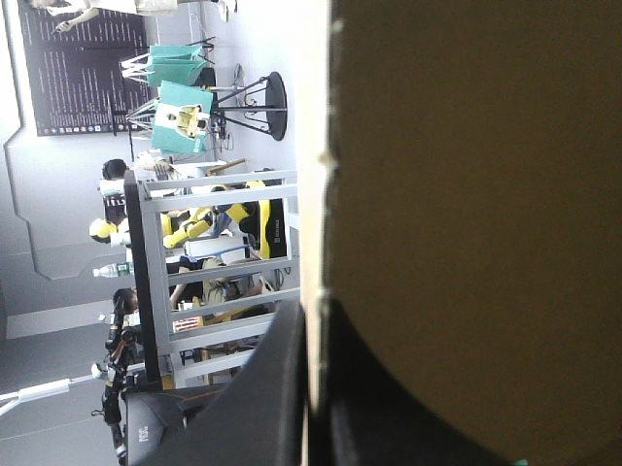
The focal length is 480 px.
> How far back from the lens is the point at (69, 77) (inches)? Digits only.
208.2
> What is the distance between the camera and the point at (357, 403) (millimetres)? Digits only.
73
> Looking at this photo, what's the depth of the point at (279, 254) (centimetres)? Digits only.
374.2
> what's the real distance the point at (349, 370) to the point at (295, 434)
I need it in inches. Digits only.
0.7
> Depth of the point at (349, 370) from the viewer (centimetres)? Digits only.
8.3
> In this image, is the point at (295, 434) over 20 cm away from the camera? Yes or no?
No.
